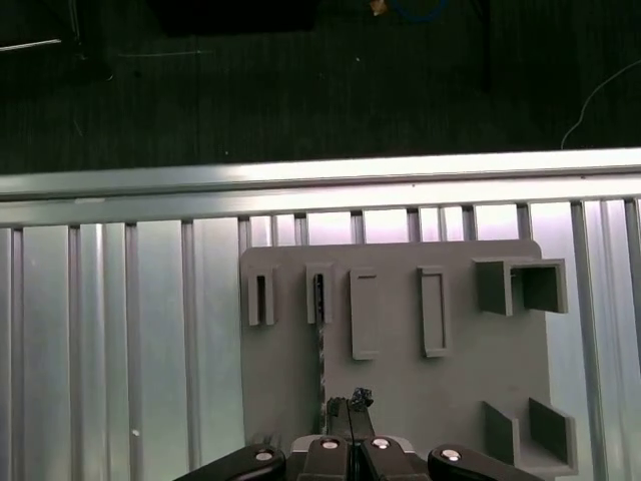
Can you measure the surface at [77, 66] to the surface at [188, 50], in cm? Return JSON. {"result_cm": 31.4}
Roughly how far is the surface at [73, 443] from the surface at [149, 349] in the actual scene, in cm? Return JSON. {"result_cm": 8.1}
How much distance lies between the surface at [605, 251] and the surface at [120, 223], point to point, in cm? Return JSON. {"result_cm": 34.5}
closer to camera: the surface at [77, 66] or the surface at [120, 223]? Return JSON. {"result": "surface at [120, 223]"}
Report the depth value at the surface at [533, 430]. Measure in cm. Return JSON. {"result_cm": 26.0}
